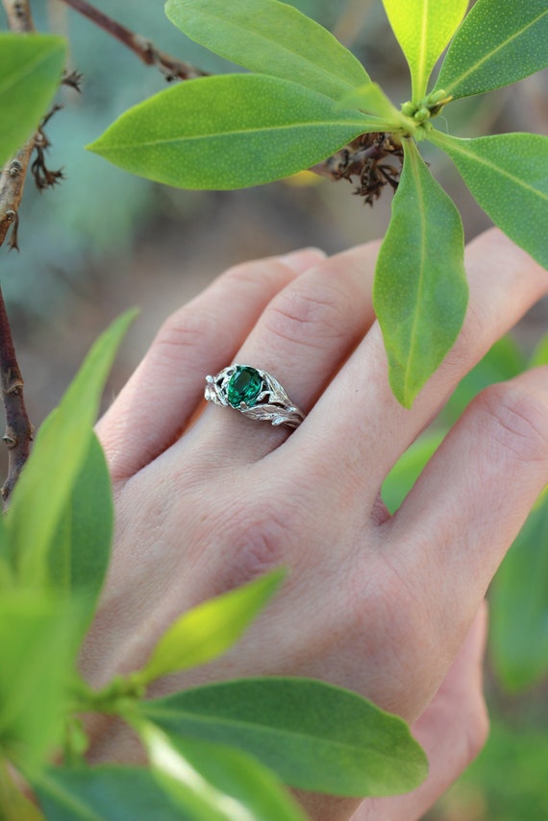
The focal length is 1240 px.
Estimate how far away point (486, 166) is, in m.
0.214
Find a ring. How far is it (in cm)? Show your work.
Pixel: (253, 395)
Edge pixels: (206, 376), (304, 417)
Size in the image = sqrt((304 - 206)^2 + (417 - 376)^2) = 106 px
Real size ≈ 2.2 cm
Distance = focal length * real size / size in the image = 1240 * 2.2 / 106 = 25.7 cm
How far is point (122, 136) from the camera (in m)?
0.199
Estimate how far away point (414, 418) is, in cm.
25.9
